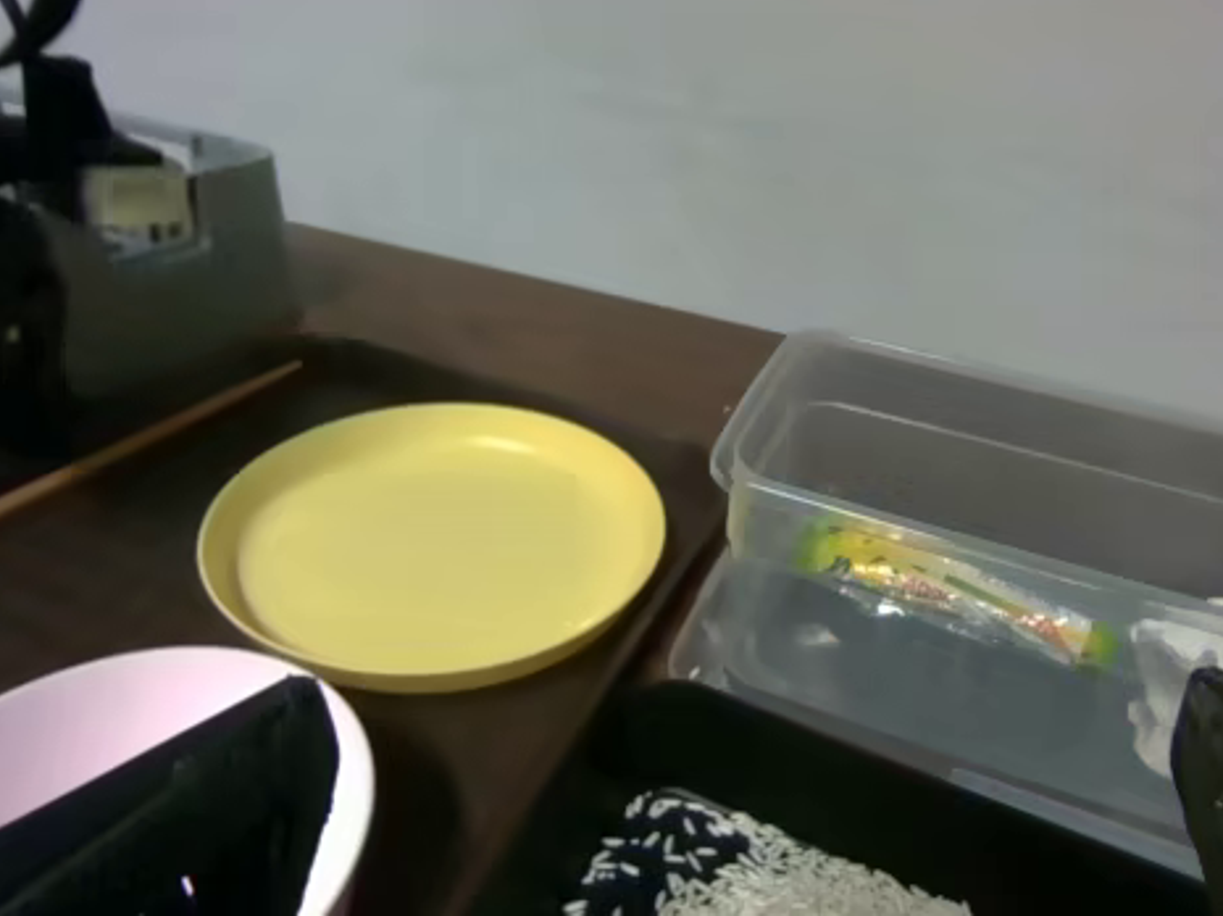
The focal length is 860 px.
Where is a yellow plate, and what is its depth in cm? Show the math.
Position in the image: (432, 543)
Opposite edges: (198, 548), (661, 548)
Apparent size = 661 − 198 = 463 px
True size ≈ 18.1 cm
Distance from the camera = focal length × true size / apparent size = 860 × 18.1 / 463 = 33.6 cm
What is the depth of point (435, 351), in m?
0.542
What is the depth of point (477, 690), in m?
0.307
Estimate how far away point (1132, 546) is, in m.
0.374
